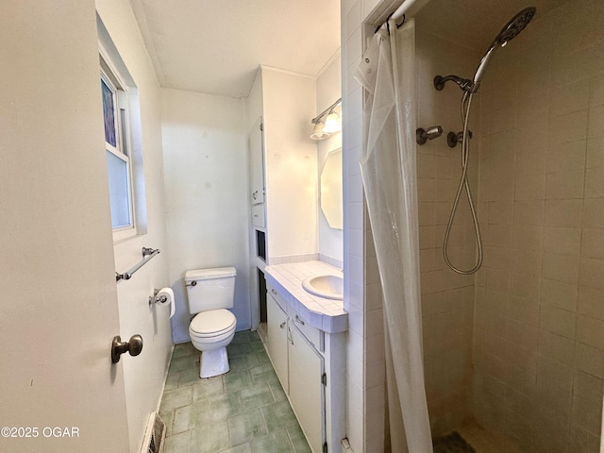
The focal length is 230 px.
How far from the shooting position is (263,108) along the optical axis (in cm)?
196

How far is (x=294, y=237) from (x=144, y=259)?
3.76 ft

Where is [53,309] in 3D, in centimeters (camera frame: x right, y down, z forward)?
(-40, 13, 38)

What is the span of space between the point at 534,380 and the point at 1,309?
1951 mm

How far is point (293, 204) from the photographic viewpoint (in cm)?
210

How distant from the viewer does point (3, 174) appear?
0.98ft

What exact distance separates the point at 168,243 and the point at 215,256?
47 centimetres

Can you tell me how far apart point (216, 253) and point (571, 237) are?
2617 millimetres

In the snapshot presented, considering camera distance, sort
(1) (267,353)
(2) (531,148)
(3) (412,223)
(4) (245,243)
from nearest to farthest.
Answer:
(3) (412,223)
(2) (531,148)
(1) (267,353)
(4) (245,243)

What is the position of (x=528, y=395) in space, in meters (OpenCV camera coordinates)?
(1.20, 0.89, 1.23)

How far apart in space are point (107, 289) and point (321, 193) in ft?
5.51

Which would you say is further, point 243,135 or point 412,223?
point 243,135

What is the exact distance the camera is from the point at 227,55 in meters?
1.81

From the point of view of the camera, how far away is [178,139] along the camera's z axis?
2.33m

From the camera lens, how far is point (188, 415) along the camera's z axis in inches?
61.2

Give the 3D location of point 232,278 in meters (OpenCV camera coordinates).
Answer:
(-0.70, 0.53, 2.37)

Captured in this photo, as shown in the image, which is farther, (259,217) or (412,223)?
(259,217)

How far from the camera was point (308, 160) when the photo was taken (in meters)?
2.12

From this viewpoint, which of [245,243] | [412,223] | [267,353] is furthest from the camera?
[245,243]

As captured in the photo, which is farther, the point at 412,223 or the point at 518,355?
the point at 518,355

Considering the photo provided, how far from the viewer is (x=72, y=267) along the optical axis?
442mm

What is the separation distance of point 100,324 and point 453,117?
1701mm

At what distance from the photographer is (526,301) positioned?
124cm
